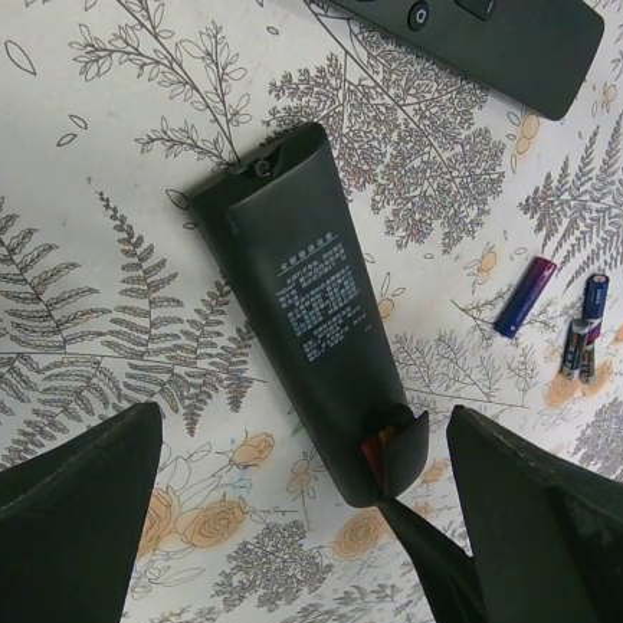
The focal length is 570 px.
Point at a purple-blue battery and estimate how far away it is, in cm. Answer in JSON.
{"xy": [530, 288], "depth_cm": 27.8}
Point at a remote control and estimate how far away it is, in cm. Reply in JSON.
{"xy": [530, 49], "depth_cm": 19.3}
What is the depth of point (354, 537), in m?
0.317
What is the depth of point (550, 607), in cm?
8.8
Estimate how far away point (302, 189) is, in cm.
16.7
